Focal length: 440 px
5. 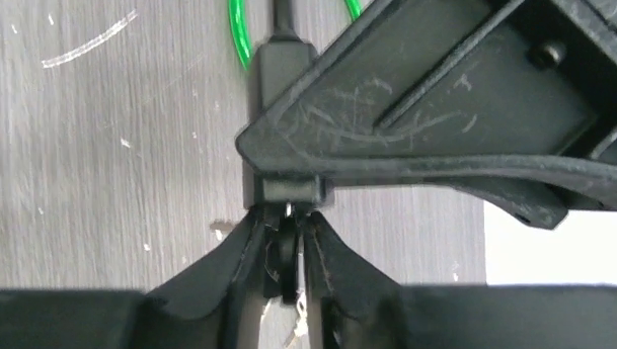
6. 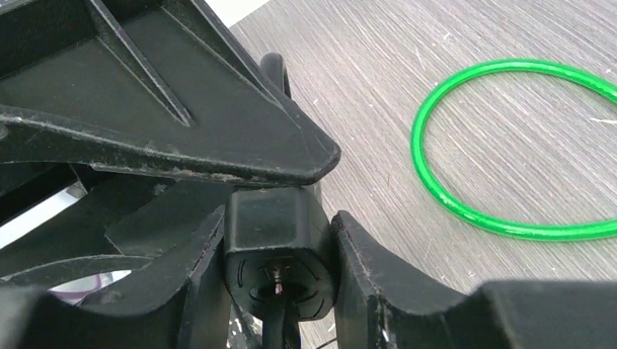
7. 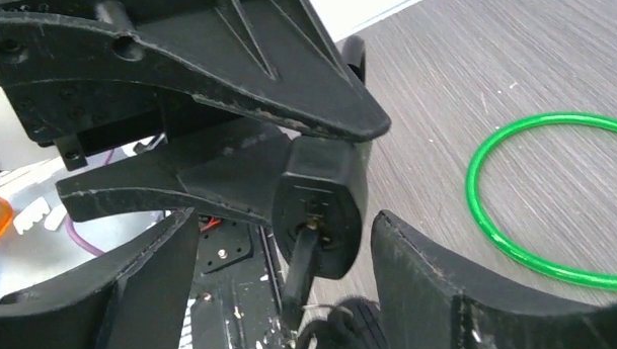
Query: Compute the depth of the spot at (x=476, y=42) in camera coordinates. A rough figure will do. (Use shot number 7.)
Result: 593 mm.
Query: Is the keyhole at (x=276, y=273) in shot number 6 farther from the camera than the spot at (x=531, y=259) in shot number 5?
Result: No.
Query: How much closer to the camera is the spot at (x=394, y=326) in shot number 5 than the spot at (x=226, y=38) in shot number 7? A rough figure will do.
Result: 109 mm.
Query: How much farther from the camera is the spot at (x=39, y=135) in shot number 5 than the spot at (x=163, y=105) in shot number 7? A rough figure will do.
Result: 91 mm.
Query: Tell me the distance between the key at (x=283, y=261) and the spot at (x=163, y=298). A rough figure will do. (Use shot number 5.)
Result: 60 mm.
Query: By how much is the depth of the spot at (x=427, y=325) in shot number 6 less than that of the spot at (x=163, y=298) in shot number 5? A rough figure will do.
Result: 27 mm.
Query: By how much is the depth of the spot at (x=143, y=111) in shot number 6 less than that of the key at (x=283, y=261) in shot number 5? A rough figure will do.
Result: 25 mm.
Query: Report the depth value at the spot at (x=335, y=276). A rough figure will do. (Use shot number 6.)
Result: 112 mm.
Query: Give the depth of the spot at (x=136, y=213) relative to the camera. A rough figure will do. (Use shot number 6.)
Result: 157 mm.
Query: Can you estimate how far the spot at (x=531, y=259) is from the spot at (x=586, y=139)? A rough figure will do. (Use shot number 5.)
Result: 675 mm.
